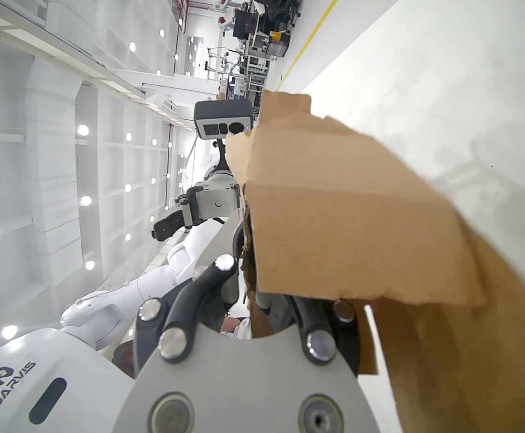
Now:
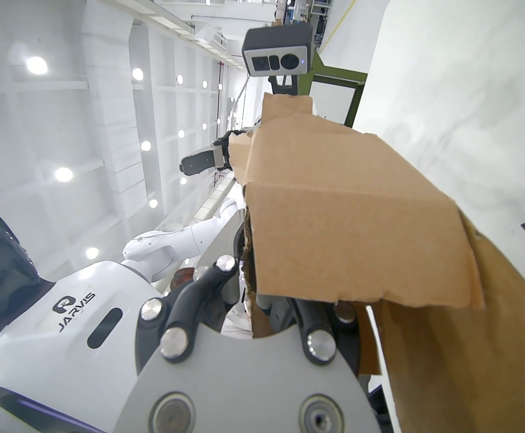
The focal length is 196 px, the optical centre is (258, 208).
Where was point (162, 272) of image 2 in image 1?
[106, 336]
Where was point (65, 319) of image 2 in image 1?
[4, 391]
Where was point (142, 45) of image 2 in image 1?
[91, 104]
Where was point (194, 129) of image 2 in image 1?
[141, 183]
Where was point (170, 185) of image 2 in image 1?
[111, 243]
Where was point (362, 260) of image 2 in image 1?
moved
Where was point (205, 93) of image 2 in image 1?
[155, 150]
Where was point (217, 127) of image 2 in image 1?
[167, 181]
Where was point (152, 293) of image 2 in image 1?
[98, 359]
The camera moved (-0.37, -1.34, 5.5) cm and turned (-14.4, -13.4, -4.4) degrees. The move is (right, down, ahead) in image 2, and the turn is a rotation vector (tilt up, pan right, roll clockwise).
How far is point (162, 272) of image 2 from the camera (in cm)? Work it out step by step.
Same point in image 1: (106, 336)
Lens distortion: too large to triangulate
Depth by eye ≈ 53.3 cm
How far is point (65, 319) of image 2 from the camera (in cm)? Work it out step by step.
Same point in image 1: (4, 391)
Lens distortion: too large to triangulate
Depth by eye ≈ 27.8 cm
